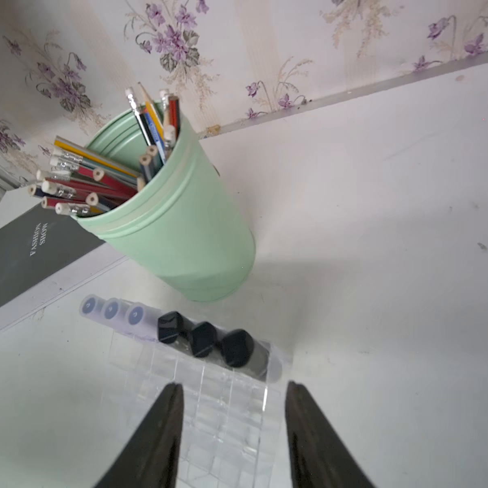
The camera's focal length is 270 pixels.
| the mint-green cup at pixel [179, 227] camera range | 7.8 inches |
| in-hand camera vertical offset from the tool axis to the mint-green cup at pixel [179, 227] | 0.3 inches up |
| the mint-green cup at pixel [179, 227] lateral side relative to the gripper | Left |
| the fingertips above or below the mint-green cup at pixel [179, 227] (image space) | Below |
